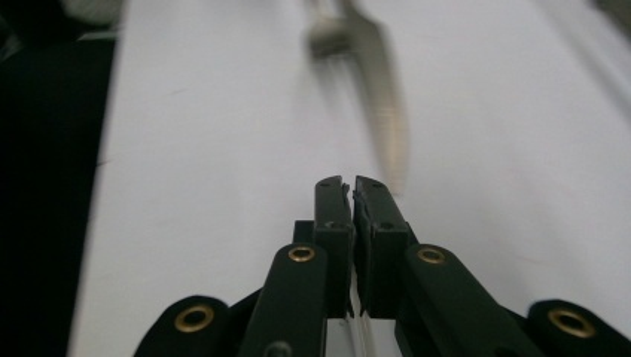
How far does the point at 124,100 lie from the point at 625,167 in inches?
8.73

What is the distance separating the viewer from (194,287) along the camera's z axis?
11.1cm

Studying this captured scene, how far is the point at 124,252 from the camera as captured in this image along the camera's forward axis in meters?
0.117

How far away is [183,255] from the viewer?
0.117 m

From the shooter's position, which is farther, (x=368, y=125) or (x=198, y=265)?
(x=368, y=125)

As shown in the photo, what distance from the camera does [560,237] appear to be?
0.121 metres

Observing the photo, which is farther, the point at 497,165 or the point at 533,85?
the point at 533,85

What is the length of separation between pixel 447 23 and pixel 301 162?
11.9cm

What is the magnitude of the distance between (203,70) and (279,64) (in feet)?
0.123

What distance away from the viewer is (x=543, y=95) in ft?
0.501

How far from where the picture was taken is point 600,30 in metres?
0.174

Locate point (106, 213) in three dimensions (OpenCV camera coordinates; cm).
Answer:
(-8.0, 1.3, 12.4)

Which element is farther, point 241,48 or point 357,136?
point 241,48

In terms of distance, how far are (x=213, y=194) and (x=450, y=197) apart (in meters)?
0.094

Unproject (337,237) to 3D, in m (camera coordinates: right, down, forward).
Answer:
(0.005, 0.012, 0.067)

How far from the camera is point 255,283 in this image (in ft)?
0.368

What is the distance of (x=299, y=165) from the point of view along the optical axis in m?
0.134

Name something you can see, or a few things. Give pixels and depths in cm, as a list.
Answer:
- knife blade [387, 95]: 14.8 cm
